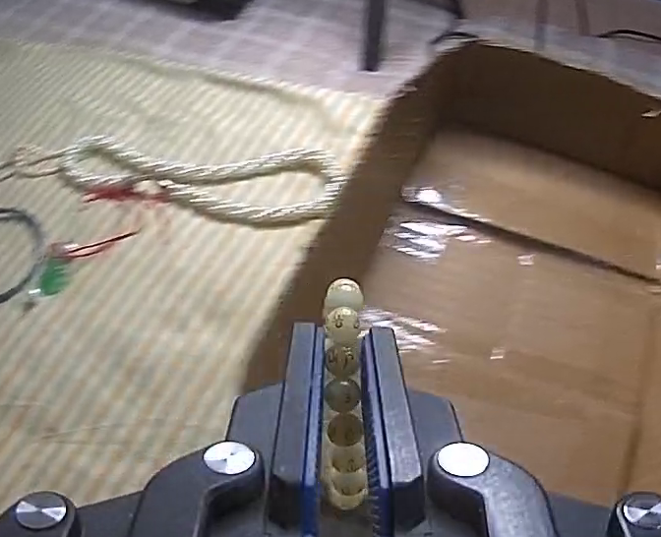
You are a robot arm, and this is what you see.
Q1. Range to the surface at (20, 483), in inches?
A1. The surface at (20, 483) sits about 9.9 in away.

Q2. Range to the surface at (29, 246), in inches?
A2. Roughly 13.1 in from the viewpoint.

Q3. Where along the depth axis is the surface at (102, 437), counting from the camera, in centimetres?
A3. The surface at (102, 437) sits about 26.8 cm away.

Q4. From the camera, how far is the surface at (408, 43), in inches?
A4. Close to 17.7 in.

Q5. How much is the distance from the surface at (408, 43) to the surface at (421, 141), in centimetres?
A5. I'd say 14.0 cm.

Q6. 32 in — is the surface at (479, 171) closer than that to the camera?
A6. Yep.

